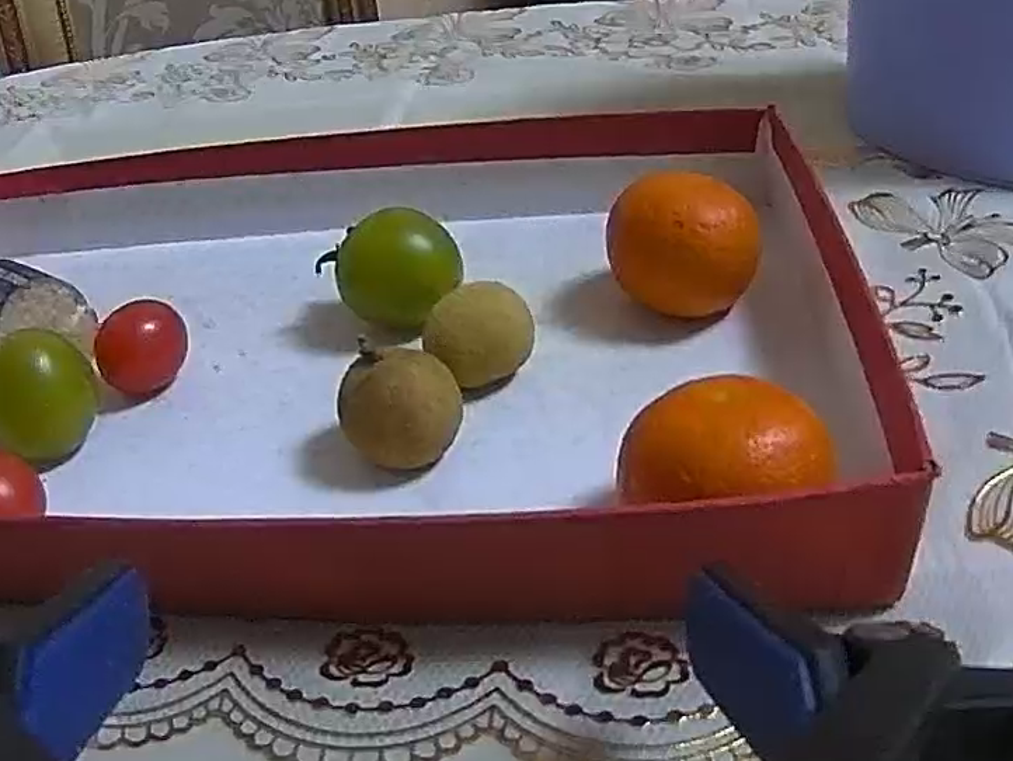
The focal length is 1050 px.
To bring the green fruit at pixel (394,260) to the small red tomato at pixel (146,341), is the motion to the right or to the left in the image?
Left.
To get to the small red tomato at pixel (146,341) in this view, which way must the tan fruit at pixel (394,399) slide, left or right?
Left.
To get to the green fruit at pixel (394,260), what vertical direction in the photo does the tan fruit at pixel (394,399) need to move in?
Up.
Considering the gripper fingers open to 2 in, is the small red tomato at pixel (146,341) too wide to fit between them?
No.
Is a finger opening of 0.5 in too small for the tan fruit at pixel (394,399)?
Yes.
